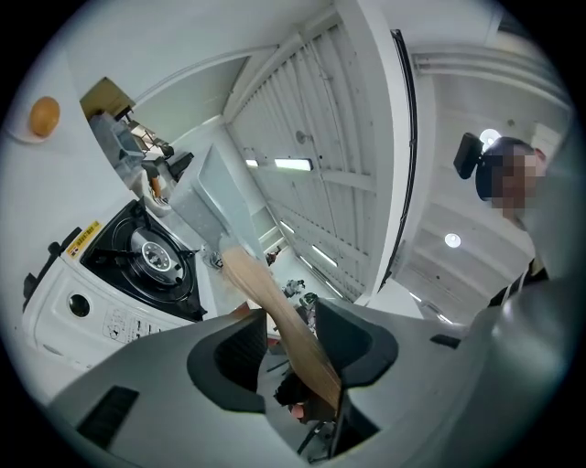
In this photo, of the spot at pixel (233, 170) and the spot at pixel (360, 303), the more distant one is the spot at pixel (233, 170).
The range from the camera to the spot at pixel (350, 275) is 4.42 meters.
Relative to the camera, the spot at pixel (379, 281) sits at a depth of 2.99 meters.
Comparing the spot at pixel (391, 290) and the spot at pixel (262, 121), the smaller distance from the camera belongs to the spot at pixel (262, 121).
